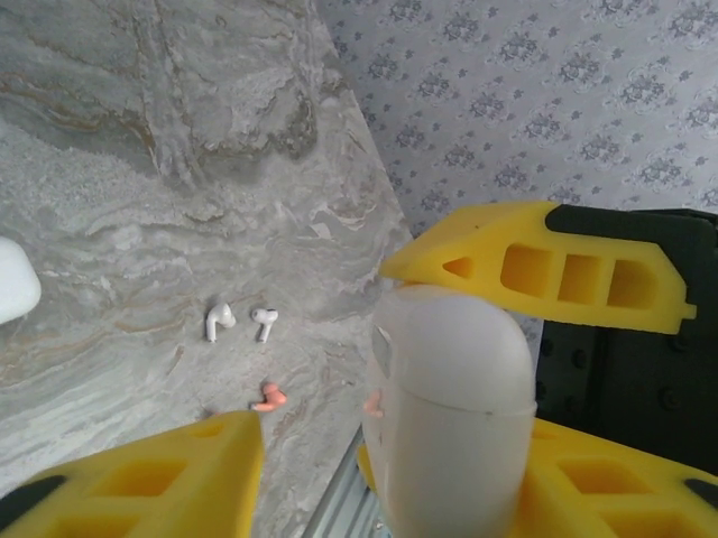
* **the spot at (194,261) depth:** 0.347 m.
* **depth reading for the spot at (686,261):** 0.094 m.
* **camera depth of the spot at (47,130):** 0.273 m.
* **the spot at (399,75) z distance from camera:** 0.685 m.
